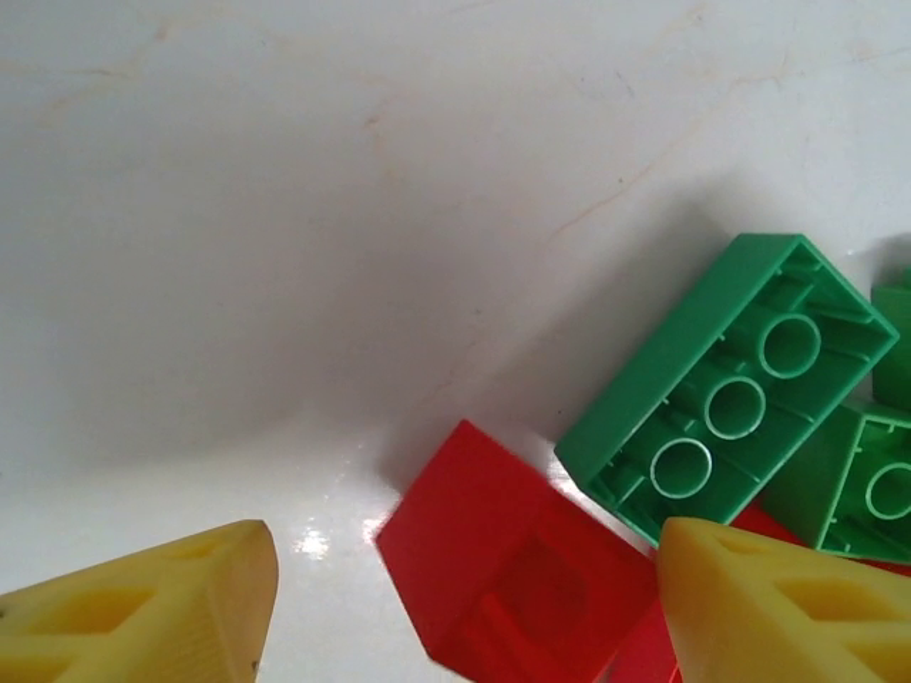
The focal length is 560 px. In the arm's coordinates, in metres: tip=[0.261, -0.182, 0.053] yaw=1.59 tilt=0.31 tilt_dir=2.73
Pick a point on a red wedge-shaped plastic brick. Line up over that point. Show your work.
Red wedge-shaped plastic brick: at (498, 569)
Where the gripper would land: (453, 502)
Error right in the image ≈ 0.005 m
Error up in the image ≈ -0.005 m
Image right, in the arm's axes = (cos(yaw), sin(yaw)) = (cos(1.59), sin(1.59)) = (-0.019, 1.000)
Image up, in the arm's axes = (-sin(yaw), cos(yaw)) = (-1.000, -0.019)
Move = error right × image right + error up × image up = 0.005 × (-0.019, 1.000) + (-0.005) × (-1.000, -0.019) = (0.005, 0.005) m
Target = tip + move = (0.261, -0.182) + (0.005, 0.005) = (0.266, -0.177) m
Length of the move = √(0.005² + 0.005²) = 0.007 m
Already lined up (within 0.02 m)? 0.007 < 0.02, so yes
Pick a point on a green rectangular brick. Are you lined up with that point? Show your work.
Green rectangular brick: at (726, 384)
Where the gripper would land: (453, 502)
Error right in the image ≈ 0.055 m
Error up in the image ≈ 0.022 m
Image right, in the arm's axes = (cos(yaw), sin(yaw)) = (cos(1.59), sin(1.59)) = (-0.019, 1.000)
Image up, in the arm's axes = (-sin(yaw), cos(yaw)) = (-1.000, -0.019)
Move = error right × image right + error up × image up = 0.055 × (-0.019, 1.000) + 0.022 × (-1.000, -0.019) = (-0.023, 0.055) m
Target = tip + move = (0.261, -0.182) + (-0.023, 0.055) = (0.238, -0.127) m
Length of the move = √((-0.023)² + 0.055²) = 0.060 m
Lined up (within 0.02 m)? 0.060 ≥ 0.02, so no
